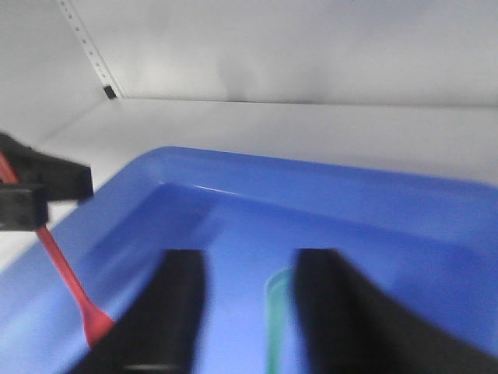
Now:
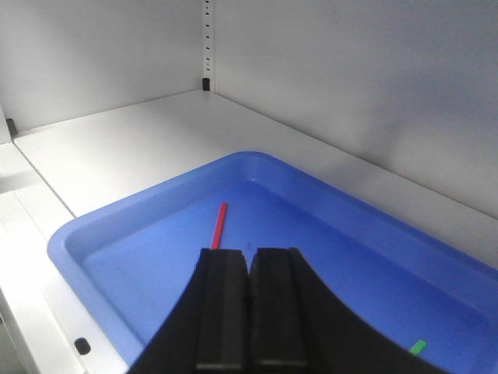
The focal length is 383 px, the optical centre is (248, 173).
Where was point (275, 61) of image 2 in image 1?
[157, 36]
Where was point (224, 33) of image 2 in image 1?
[97, 29]
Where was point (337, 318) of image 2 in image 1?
on the gripper
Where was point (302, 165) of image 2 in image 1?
[222, 140]
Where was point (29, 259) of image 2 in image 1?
out of view
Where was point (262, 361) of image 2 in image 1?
on the gripper
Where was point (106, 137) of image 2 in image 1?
hidden
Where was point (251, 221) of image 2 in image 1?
[164, 236]
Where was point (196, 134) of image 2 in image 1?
[102, 153]
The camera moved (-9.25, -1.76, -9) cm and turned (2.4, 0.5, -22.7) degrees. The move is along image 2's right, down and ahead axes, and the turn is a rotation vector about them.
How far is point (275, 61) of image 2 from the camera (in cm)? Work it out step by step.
Match in image 1: (157, 36)
Lens distortion: small
Without the rotation = (157, 36) rotated by (-2.4, -0.5, 22.7) degrees = (211, 29)
Disparity in x = 211 - 275 = -64 px
Pixels from centre = 211 - 248 = -37 px
Depth = (focal length · move right - pixels from centre · move ahead) / disparity = (383 · (-9.25) - (-37) · (-9)) / (-64) = (-3542.75 - 333) / (-64) = -3875.75 / (-64) = 60.6 cm
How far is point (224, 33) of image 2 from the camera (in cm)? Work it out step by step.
Match in image 1: (97, 29)
Lens distortion: small
Without the rotation = (97, 29) rotated by (-2.4, -0.5, 22.7) degrees = (159, 0)
Disparity in x = 159 - 224 = -65 px
Pixels from centre = 159 - 248 = -89 px
Depth = (focal length · move right - pixels from centre · move ahead) / disparity = (383 · (-9.25) - (-89) · (-9)) / (-65) = (-3542.75 - 801) / (-65) = -4343.75 / (-65) = 66.8 cm
